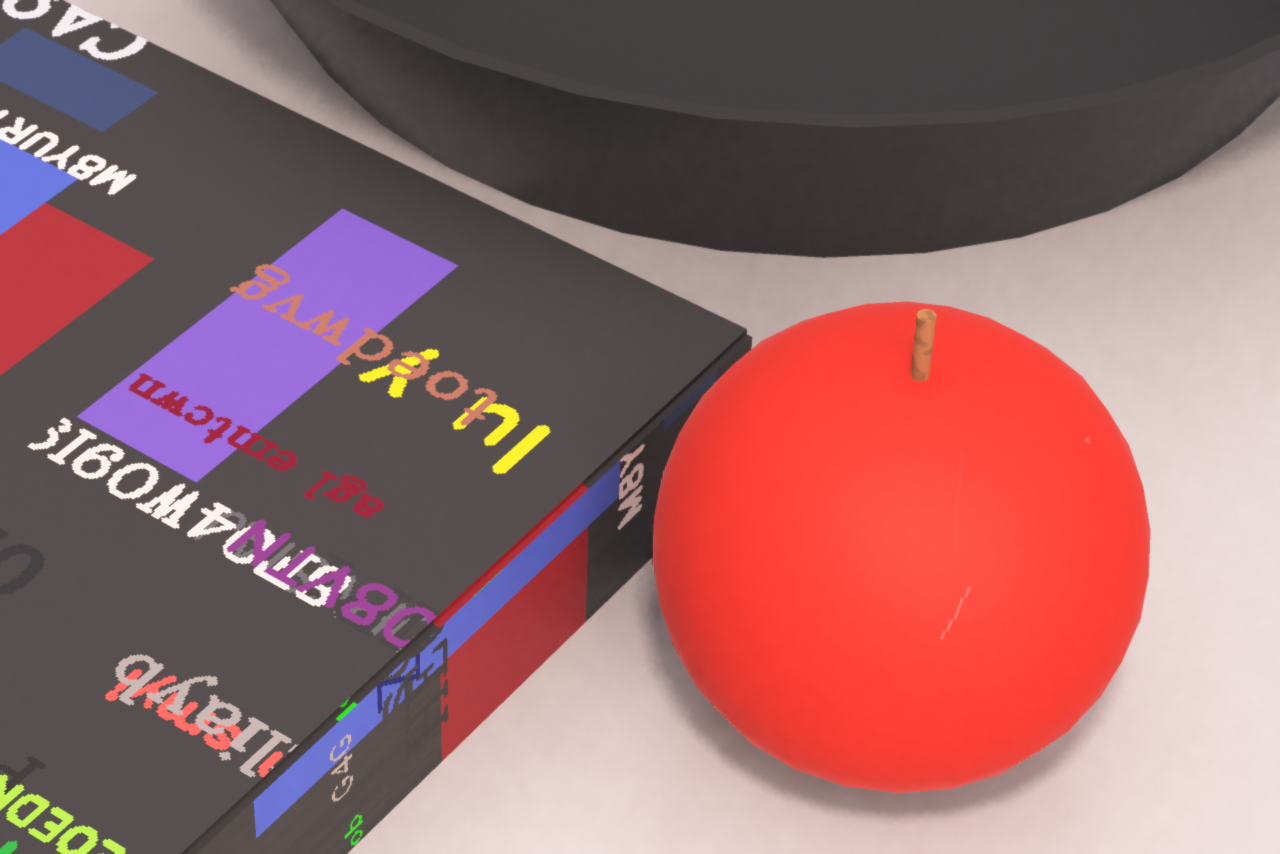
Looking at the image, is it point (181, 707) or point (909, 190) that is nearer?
point (181, 707)

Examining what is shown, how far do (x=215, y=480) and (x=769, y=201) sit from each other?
0.110 m

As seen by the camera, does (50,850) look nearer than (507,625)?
Yes

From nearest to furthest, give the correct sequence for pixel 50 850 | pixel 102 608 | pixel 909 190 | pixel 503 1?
1. pixel 50 850
2. pixel 102 608
3. pixel 909 190
4. pixel 503 1

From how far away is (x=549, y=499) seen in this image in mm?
460

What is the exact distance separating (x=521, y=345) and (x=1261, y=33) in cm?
17.3

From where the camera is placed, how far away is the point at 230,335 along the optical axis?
0.484 meters

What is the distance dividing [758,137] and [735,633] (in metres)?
0.101

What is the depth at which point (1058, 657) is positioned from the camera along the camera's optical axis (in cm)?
42.7

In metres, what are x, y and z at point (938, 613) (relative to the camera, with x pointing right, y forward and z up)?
(0.038, 0.419, -0.023)

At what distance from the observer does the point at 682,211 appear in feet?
1.749

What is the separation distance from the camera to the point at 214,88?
0.527 m

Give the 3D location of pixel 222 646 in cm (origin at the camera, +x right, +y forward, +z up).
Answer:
(-5.5, 43.8, -2.9)

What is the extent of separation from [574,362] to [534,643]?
0.137 feet

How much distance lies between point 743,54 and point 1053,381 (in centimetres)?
15.7

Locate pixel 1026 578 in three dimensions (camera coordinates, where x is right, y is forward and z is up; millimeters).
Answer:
(49, 421, -19)

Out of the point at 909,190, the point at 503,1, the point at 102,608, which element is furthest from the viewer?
the point at 503,1

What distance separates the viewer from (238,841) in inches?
16.58

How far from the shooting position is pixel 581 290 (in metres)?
0.494

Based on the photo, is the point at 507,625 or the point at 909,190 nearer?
the point at 507,625

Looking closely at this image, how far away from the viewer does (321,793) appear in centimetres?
43.5

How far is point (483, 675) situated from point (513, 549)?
0.063ft

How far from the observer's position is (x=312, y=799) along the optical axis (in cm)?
43.3
